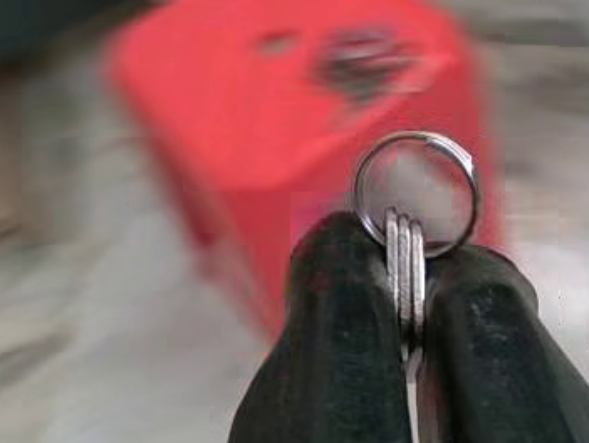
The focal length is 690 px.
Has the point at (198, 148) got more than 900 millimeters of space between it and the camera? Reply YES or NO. NO
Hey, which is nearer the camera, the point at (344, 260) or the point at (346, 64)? the point at (344, 260)
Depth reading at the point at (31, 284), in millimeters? roughly 952 millimeters
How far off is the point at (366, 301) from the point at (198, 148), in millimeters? roughly 451 millimeters
